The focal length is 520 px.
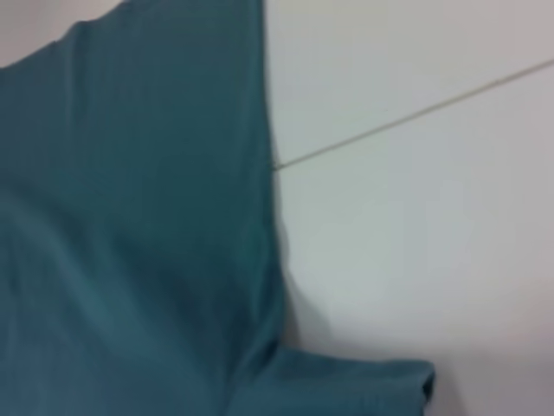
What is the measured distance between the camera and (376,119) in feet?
1.14

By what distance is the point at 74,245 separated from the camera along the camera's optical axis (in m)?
0.42

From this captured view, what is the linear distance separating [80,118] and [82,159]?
58 millimetres

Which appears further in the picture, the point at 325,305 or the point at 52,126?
the point at 52,126

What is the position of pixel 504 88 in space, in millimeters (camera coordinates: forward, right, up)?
(315, 132, 72)

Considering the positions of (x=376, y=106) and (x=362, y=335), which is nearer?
(x=362, y=335)

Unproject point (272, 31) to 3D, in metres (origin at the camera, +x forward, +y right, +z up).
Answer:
(0.447, -0.009, 0.151)

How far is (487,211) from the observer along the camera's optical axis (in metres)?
0.28

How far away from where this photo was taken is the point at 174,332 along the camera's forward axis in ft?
1.09

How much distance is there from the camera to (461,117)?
1.045ft

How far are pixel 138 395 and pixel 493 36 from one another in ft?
1.03

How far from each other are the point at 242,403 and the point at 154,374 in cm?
6.8

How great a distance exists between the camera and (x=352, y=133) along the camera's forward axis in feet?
1.15

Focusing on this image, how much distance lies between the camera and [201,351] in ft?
1.03

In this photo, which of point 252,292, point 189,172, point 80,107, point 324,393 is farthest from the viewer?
point 80,107

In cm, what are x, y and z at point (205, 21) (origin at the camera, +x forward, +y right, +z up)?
(49.7, -7.3, 17.8)

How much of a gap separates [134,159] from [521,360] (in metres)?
0.33

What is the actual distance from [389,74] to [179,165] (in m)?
0.17

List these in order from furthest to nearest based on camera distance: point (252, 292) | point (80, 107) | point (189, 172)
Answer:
point (80, 107)
point (189, 172)
point (252, 292)

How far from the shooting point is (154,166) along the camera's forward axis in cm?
42.6

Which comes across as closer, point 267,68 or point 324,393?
point 324,393

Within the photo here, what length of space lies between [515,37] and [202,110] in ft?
0.78

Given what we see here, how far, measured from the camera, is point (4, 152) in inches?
21.48
